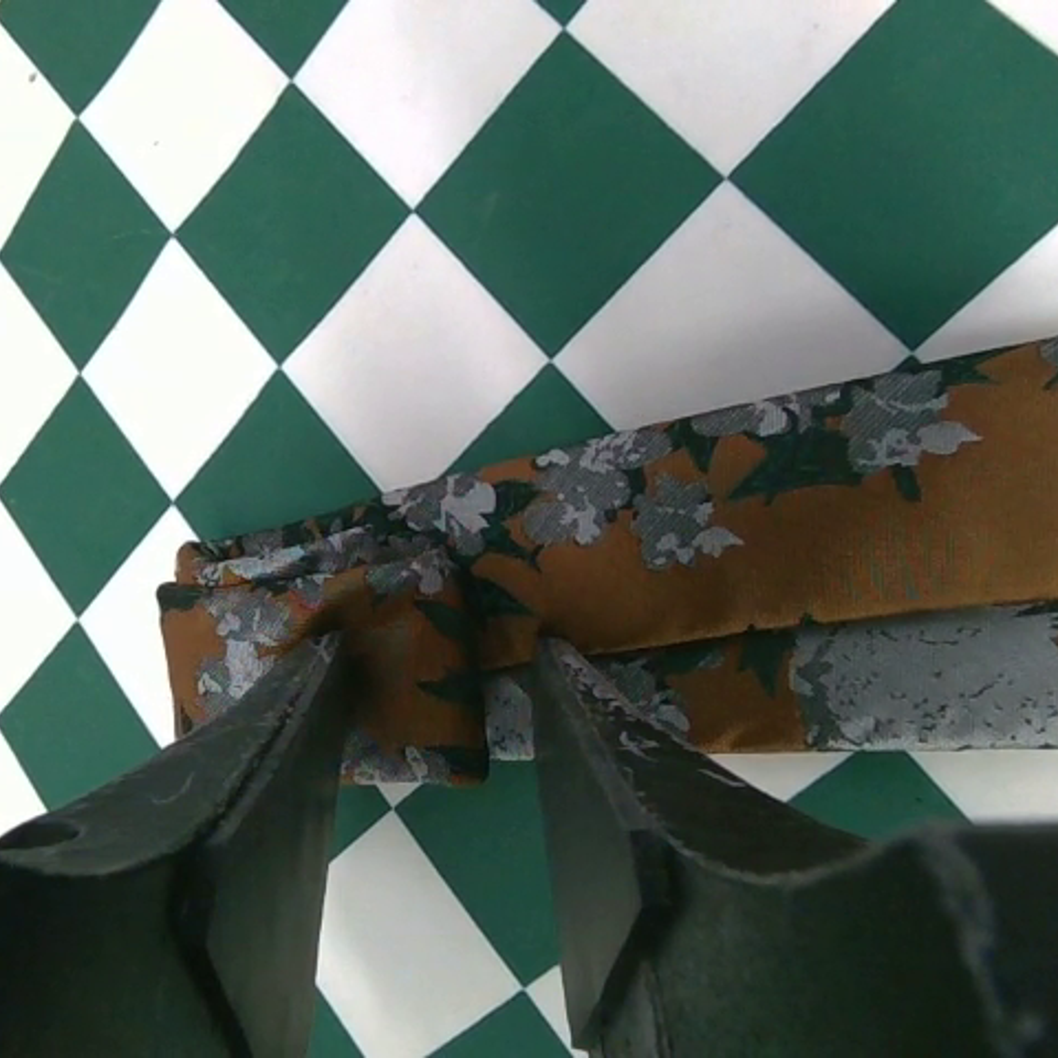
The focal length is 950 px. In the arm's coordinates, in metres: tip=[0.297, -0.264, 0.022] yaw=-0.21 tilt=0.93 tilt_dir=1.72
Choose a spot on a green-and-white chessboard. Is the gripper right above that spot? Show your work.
Green-and-white chessboard: at (270, 254)
Going straight down, the gripper lands at: (438, 658)
Offset right in the image ≈ -0.041 m
Offset up in the image ≈ 0.071 m
Image right, in the arm's axes = (cos(yaw), sin(yaw)) = (cos(-0.21), sin(-0.21)) = (0.978, -0.208)
Image up, in the arm's axes = (-sin(yaw), cos(yaw)) = (0.208, 0.978)
Move = offset right × image right + offset up × image up = -0.041 × (0.978, -0.208) + 0.071 × (0.208, 0.978) = (-0.025, 0.078) m
Goal = tip + move = (0.297, -0.264) + (-0.025, 0.078) = (0.272, -0.186) m
Length of the move = √((-0.025)² + 0.078²) = 0.082 m
Lined up (within 0.02 m)? 0.082 ≥ 0.02, so no
